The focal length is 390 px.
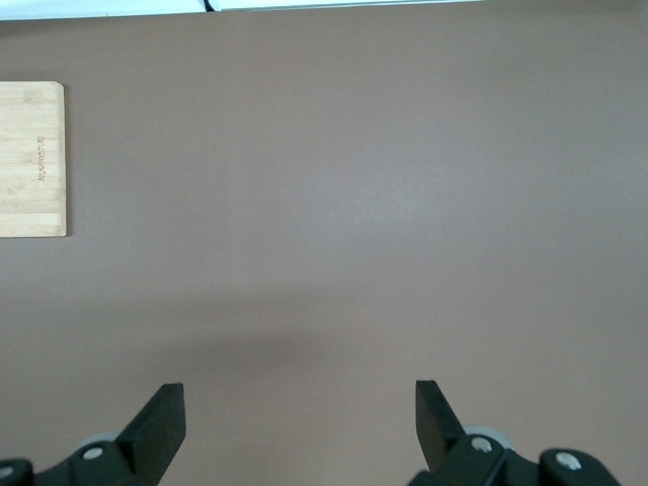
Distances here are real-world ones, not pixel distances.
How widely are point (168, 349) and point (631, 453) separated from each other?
0.755 metres

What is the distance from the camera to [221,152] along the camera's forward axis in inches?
24.30

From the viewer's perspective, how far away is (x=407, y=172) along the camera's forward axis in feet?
2.024

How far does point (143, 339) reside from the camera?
62.0 cm

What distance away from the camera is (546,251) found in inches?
24.33

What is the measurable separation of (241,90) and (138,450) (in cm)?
59.1

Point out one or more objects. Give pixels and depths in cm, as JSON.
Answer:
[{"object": "rectangular wooden cutting board", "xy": [30, 162], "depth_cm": 59.7}]

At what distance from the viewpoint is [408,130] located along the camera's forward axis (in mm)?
616

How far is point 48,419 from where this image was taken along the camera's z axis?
24.48 inches

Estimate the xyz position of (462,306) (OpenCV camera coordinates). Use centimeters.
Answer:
(21.5, 9.8, 61.9)

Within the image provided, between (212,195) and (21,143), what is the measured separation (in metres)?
0.299

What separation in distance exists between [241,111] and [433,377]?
0.519 meters

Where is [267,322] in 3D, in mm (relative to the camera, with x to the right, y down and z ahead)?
(-93, 123, 620)

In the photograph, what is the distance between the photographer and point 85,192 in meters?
0.617

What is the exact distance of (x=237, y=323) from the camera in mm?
620
